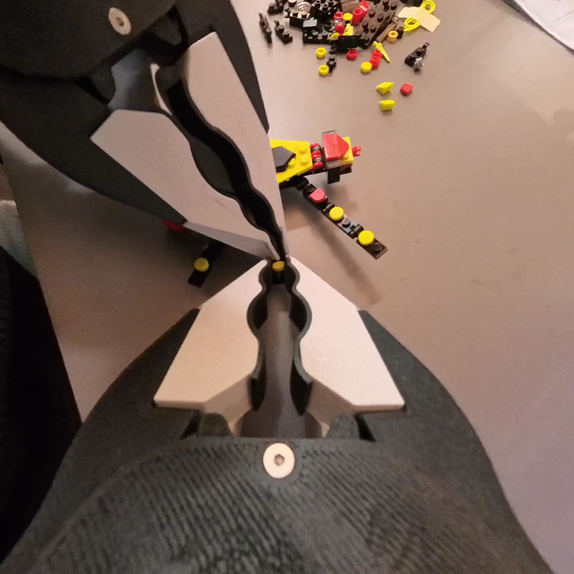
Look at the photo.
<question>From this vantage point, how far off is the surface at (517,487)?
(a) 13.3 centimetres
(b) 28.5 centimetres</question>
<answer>(a)</answer>
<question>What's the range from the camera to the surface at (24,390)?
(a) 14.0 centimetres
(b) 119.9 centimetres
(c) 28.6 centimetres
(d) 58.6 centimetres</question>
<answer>(a)</answer>
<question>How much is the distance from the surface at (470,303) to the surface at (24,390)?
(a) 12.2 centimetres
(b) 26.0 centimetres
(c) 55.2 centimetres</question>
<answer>(b)</answer>
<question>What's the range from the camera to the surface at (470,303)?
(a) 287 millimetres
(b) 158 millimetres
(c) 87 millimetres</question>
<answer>(b)</answer>
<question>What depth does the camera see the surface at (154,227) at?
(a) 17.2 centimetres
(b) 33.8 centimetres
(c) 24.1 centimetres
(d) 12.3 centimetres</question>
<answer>(a)</answer>
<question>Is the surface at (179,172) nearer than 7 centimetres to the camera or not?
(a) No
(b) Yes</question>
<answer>(a)</answer>
